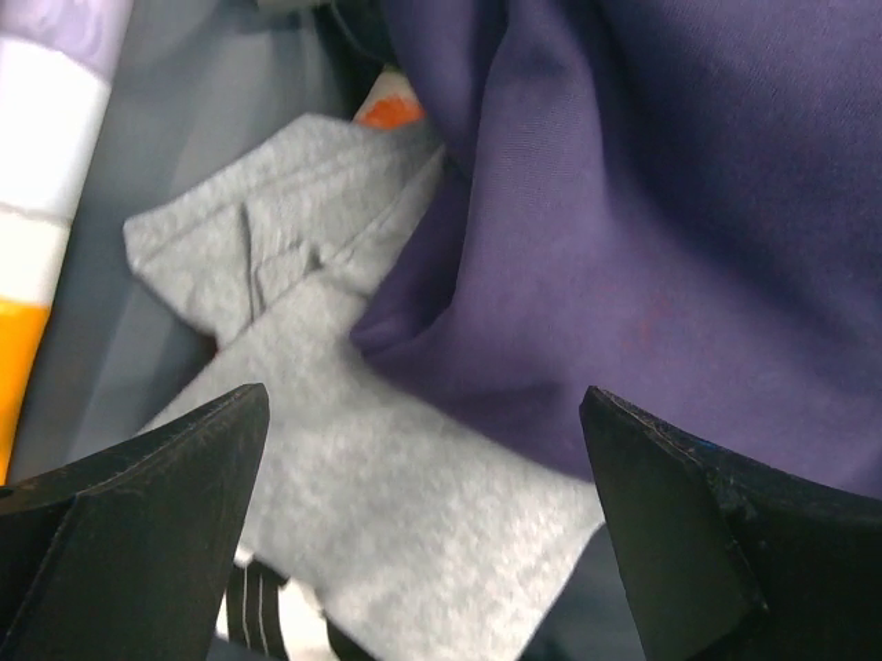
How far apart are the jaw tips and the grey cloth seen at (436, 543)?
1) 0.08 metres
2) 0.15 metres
1
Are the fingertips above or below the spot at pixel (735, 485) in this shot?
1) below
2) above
2
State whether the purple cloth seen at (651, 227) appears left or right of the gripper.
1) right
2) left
1
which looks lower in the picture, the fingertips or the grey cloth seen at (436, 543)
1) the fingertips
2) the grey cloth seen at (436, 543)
2
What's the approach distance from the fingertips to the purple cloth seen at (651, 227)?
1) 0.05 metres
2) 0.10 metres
1
